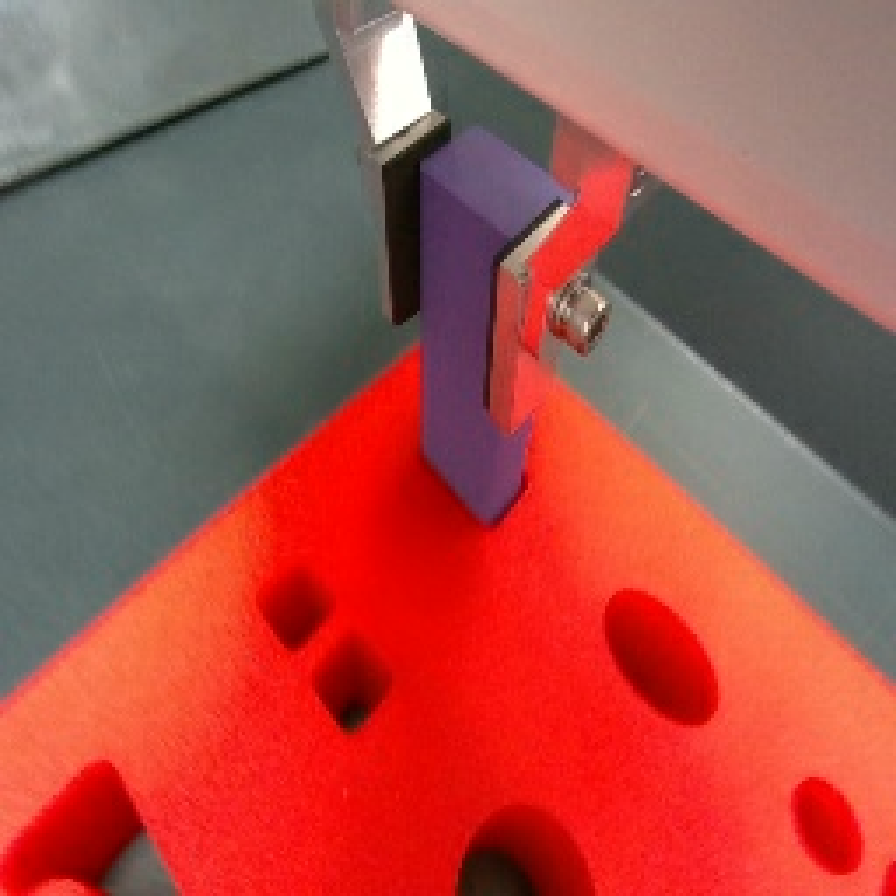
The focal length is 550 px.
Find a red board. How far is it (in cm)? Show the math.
Pixel: (348, 680)
Endpoints: (96, 626), (824, 626)
Span in the image = 824 − 96 = 728 px
Real span ≈ 22.6 cm
Depth = focal length × real span / span in the image = 550 × 22.6 / 728 = 17.1 cm
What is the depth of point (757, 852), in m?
0.145
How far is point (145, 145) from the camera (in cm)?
34.9
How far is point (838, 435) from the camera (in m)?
0.274
